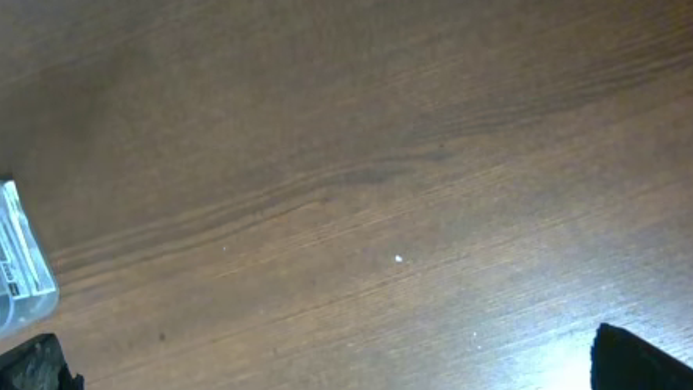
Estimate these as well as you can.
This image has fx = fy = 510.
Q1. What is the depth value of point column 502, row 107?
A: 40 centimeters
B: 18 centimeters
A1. A

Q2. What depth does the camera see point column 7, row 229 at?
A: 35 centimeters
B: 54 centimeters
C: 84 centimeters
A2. A

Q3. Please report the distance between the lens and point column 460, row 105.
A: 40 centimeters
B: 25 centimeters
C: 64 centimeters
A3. A

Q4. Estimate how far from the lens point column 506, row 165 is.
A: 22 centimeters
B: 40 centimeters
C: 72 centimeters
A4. B

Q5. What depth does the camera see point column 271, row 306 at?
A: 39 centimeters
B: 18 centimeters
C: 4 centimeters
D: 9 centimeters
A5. A

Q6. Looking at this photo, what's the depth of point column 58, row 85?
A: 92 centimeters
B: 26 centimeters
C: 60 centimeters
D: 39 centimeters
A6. D

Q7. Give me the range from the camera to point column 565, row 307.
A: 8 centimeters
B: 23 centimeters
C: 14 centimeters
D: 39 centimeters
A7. D

